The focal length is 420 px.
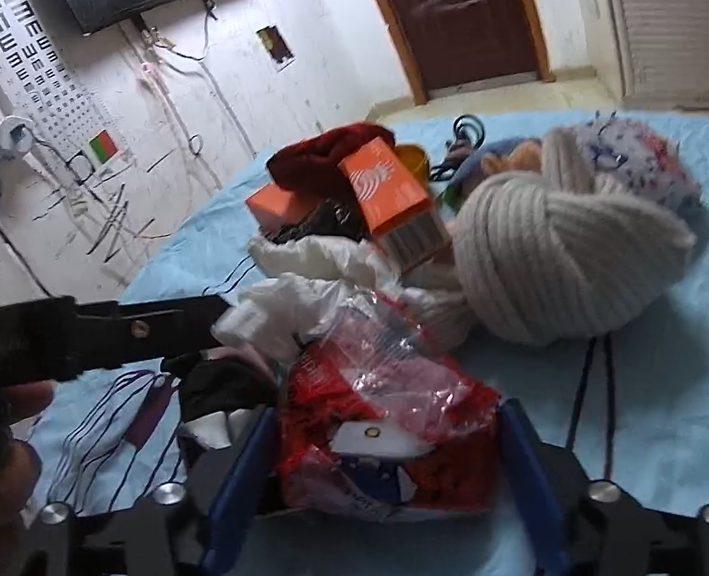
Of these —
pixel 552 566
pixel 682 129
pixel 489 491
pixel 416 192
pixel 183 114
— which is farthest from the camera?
pixel 183 114

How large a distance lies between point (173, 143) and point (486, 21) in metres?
1.97

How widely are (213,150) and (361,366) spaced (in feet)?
4.39

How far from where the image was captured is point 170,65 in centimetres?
109.4

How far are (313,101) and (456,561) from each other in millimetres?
2093

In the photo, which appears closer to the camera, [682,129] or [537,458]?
[537,458]

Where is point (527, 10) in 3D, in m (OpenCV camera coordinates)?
(0.954, -1.620, 1.862)

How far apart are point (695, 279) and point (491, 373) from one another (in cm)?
9.6

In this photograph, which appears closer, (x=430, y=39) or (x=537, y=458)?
(x=537, y=458)

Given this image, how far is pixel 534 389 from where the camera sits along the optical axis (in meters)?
0.12

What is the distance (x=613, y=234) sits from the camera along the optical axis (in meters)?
0.10

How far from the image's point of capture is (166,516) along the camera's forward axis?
66 mm

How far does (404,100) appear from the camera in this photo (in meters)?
2.55

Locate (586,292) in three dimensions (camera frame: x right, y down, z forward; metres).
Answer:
(0.066, 0.001, 0.107)

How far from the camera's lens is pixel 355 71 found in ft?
8.01

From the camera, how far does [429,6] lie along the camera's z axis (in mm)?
2061

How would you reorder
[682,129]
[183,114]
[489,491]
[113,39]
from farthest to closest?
[183,114] > [113,39] > [682,129] > [489,491]

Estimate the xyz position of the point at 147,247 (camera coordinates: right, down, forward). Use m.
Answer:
(-0.560, -0.112, 1.024)

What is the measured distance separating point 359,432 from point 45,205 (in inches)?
39.12

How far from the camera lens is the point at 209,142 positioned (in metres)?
1.26

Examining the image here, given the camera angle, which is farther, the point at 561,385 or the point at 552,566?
the point at 561,385

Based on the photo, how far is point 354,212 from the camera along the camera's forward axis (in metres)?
0.18

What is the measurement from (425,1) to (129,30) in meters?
1.81
